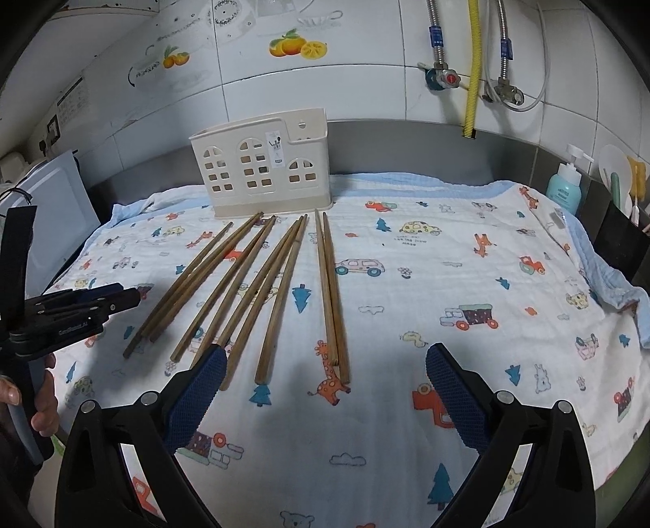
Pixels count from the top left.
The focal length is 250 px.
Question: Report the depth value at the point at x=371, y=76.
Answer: The point at x=371, y=76 sits about 32.5 cm away.

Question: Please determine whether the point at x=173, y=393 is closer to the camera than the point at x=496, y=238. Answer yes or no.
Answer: Yes

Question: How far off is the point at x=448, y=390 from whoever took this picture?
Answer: That's 8.2 cm.

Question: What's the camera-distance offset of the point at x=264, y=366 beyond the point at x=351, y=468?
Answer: Just about 5.6 cm.

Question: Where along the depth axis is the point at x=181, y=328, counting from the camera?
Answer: I'd say 21.5 cm.

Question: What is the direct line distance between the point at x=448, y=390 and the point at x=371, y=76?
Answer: Around 46.1 cm, point to point.

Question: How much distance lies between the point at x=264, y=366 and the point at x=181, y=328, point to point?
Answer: roughly 10.5 cm

